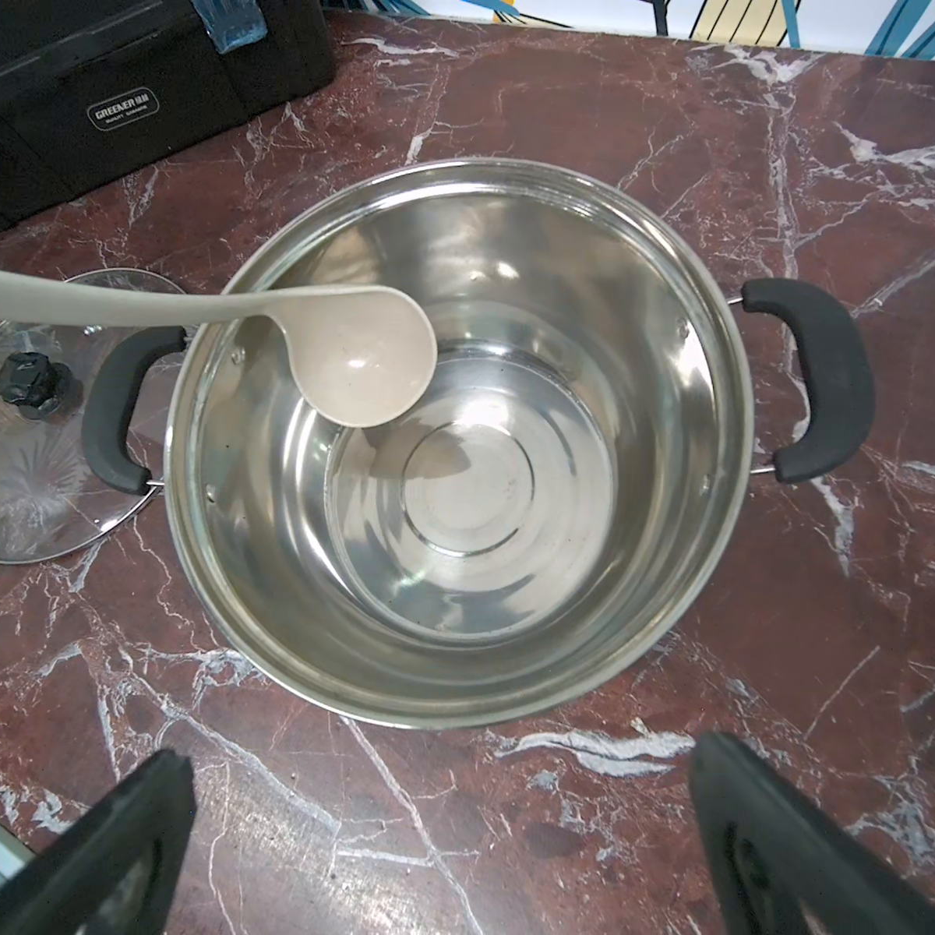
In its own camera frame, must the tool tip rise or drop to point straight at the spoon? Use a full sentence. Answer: Seen from the hand camera, aiming at the spoon calls for a shift up.
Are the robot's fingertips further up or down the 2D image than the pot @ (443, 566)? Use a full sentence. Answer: In the 2D image, the robot's fingertips appear further down.
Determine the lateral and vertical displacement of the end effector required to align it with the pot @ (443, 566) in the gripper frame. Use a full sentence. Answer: To center the pot @ (443, 566) on the tool axis, the gripper moves 2 mm to the right and 113 mm down.
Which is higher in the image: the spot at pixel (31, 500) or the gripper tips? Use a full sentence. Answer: In the image, the spot at pixel (31, 500) appears higher than the gripper tips.
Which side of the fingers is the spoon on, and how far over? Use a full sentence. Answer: Taken left-right from the claw, the spoon is located 46 mm to the left.
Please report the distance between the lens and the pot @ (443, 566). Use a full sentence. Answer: The range from the camera to the pot is 326 mm.
